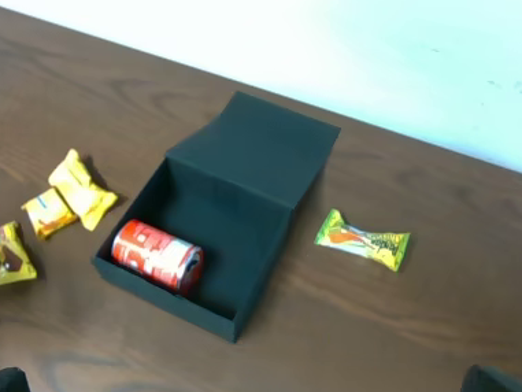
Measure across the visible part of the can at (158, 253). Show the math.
True size ~ 6.1 cm
Edges: (146, 277), (168, 235)
Apparent size = sqrt((168 - 146)**2 + (277 - 235)**2) = 47 px
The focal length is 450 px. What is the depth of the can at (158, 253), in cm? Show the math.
Depth = focal length * true size / apparent size = 450 * 6.1 / 47 = 58.4 cm
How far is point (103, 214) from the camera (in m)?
0.669
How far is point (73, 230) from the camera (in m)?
0.658
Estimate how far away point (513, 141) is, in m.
0.705
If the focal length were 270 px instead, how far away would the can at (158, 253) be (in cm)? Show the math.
Depth = focal length * true size / apparent size = 270 * 6.1 / 47 = 35.0 cm
